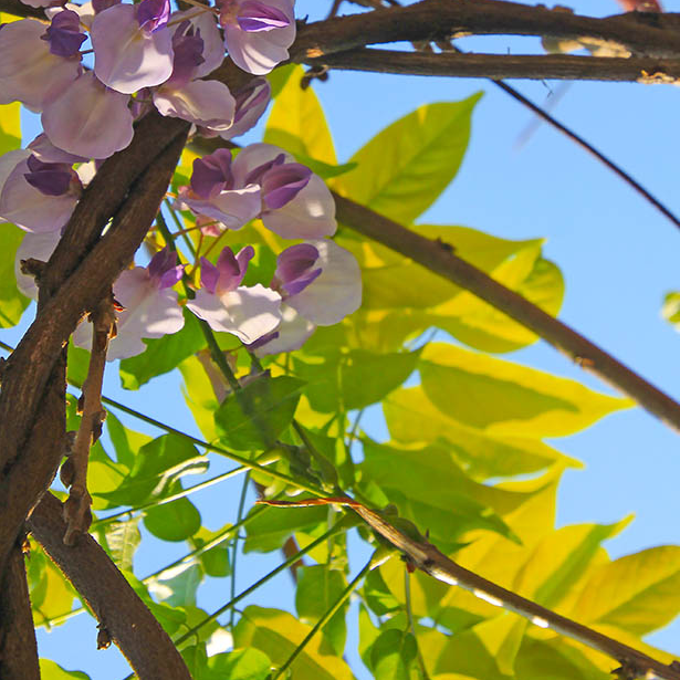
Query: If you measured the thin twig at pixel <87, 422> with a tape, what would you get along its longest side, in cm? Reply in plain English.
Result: I make the thin twig at pixel <87, 422> about 5.1 cm.
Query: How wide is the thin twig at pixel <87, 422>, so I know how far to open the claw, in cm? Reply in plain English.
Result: Looks like 0.4 cm.
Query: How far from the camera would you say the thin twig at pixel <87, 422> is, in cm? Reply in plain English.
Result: 30.5 cm, roughly.
